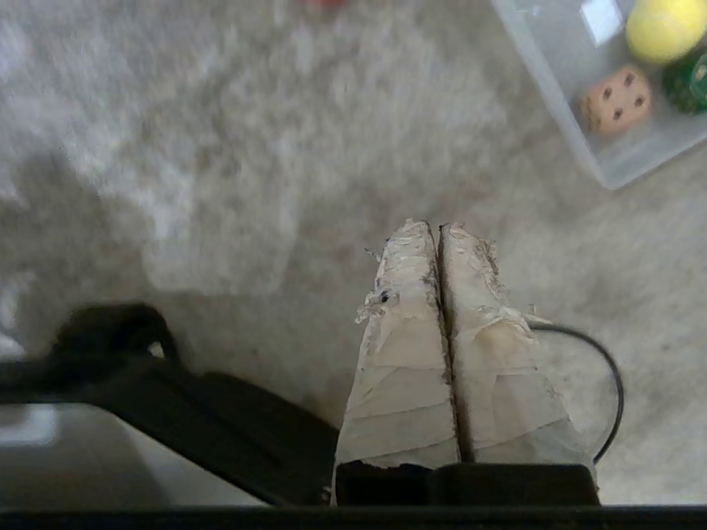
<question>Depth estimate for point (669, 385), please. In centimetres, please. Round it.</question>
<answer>roughly 52cm</answer>
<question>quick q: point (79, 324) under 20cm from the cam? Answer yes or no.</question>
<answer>no</answer>
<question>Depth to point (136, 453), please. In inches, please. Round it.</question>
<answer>roughly 13in</answer>
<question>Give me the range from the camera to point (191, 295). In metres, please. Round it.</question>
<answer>roughly 0.57m</answer>
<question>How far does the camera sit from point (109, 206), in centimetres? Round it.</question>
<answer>roughly 56cm</answer>
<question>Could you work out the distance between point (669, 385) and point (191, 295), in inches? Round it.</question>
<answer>roughly 22in</answer>
